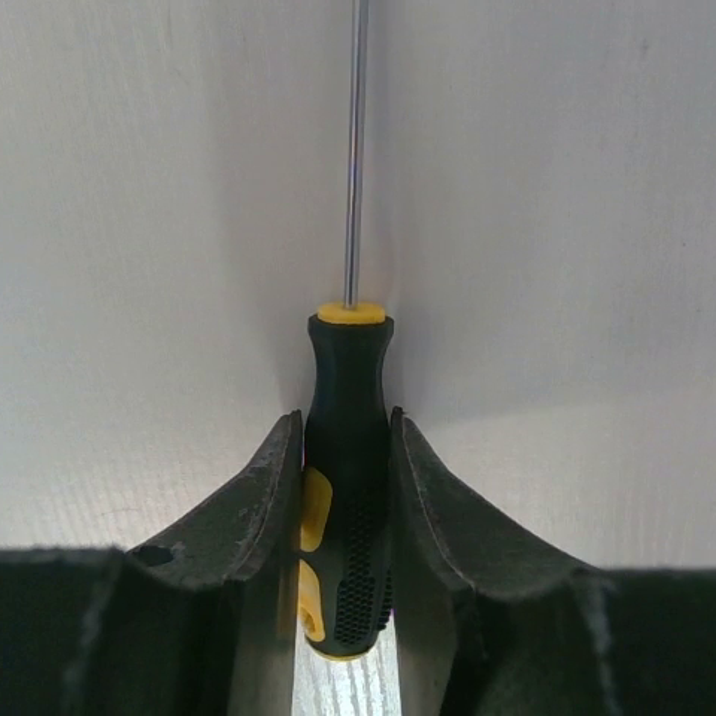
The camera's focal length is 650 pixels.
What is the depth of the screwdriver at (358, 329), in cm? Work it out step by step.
Physical size ~ 1.7 cm
Edge pixels: (309, 329), (392, 330)
Size in the image = sqrt((392 - 309)**2 + (330 - 329)**2) = 83 px
Depth = focal length * physical size / size in the image = 650 * 1.7 / 83 = 13.3 cm
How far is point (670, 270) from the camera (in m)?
0.137
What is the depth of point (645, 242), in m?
0.135
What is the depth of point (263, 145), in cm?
13.2
